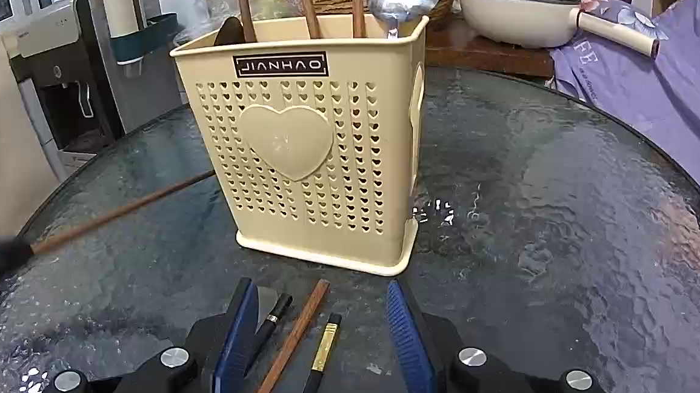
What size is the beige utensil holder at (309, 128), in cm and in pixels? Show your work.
Actual span ≈ 16.9 cm
Edges: (287, 255), (301, 18)
Span in the image = √((301 − 287)² + (255 − 18)²) = 237 px
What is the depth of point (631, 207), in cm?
25.8
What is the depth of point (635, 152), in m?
0.325
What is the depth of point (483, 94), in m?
0.484
